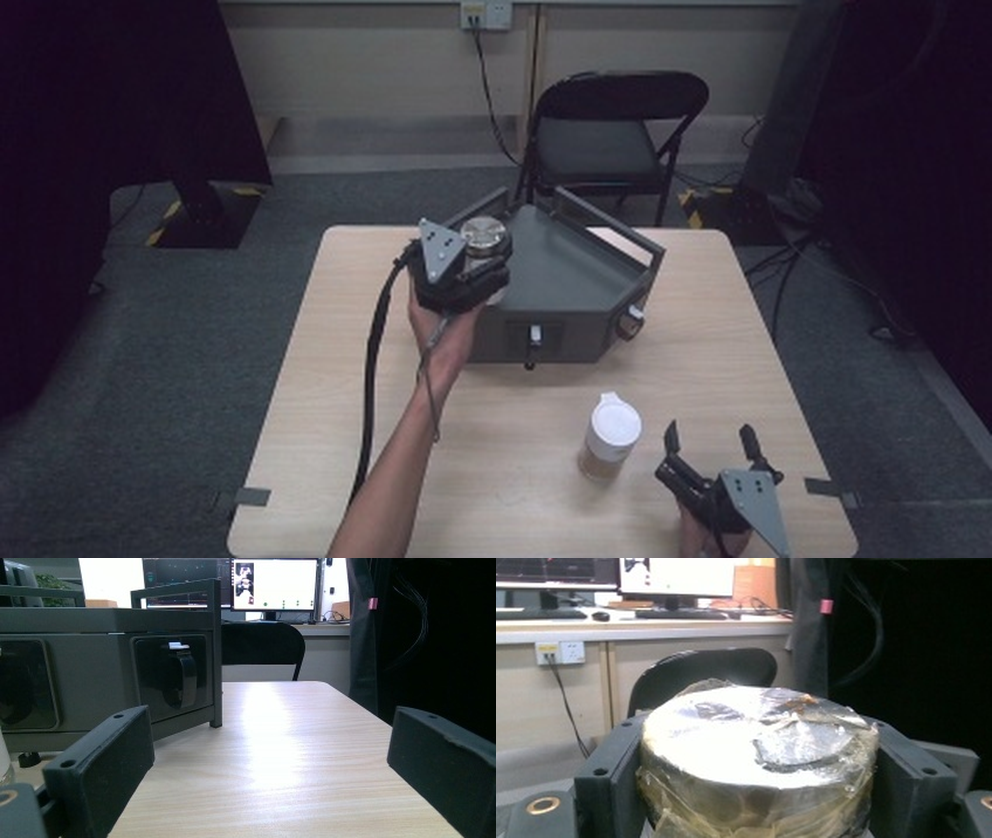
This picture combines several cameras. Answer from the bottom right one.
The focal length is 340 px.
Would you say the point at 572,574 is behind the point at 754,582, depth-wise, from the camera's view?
no
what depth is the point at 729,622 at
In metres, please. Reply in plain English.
Depth: 1.68m.
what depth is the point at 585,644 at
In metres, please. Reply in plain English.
Around 1.36m.
